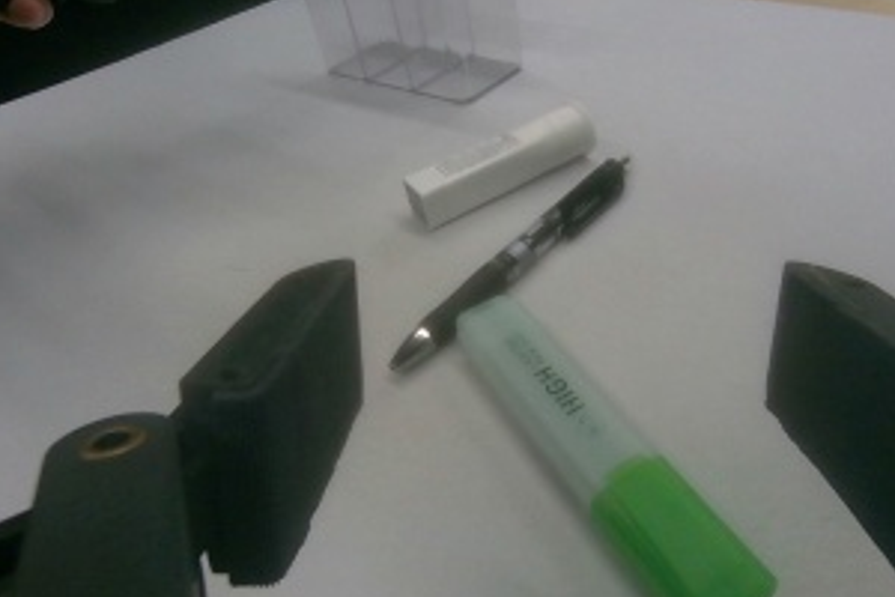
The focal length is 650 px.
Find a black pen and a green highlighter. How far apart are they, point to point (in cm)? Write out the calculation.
Black pen: at (598, 189), depth ~ 27.6 cm
Green highlighter: at (705, 577), depth ~ 14.1 cm
Difference in the image plane ~ 9.9 cm
Depth difference = 27.6 - 14.1 = 13.5 cm
Distance = sqrt(difference in the image plane**2 + depth difference**2) = sqrt(9.9**2 + 13.5**2) = 16.7 cm
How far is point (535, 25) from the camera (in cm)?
45.8
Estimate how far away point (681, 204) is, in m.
0.275
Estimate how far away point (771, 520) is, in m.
0.165
